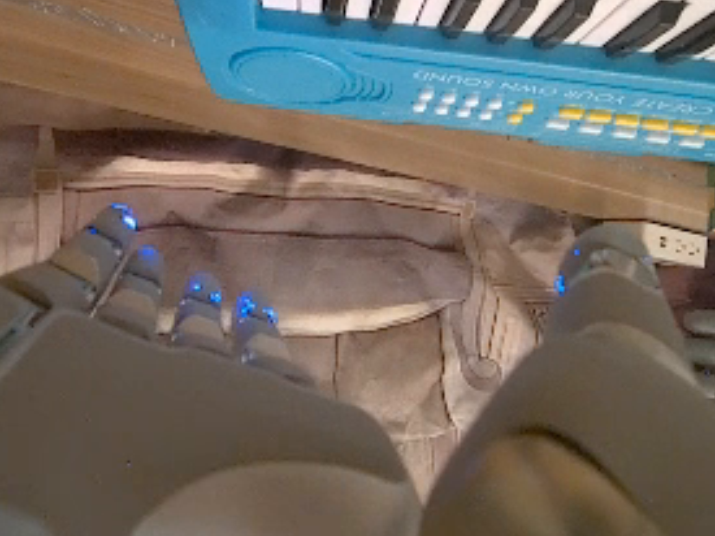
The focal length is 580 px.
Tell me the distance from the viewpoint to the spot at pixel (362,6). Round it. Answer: Looking through the camera, the spot at pixel (362,6) is about 9 in away.
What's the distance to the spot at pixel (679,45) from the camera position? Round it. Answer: From the viewpoint of this photo, the spot at pixel (679,45) is 9 in away.
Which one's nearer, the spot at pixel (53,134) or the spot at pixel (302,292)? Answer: Between the spot at pixel (302,292) and the spot at pixel (53,134), the nearer to the camera turns out to be the spot at pixel (53,134).
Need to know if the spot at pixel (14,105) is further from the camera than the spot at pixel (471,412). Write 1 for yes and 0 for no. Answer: 0
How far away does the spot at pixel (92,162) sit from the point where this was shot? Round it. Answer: The z-distance from the camera to the spot at pixel (92,162) is 22 in.
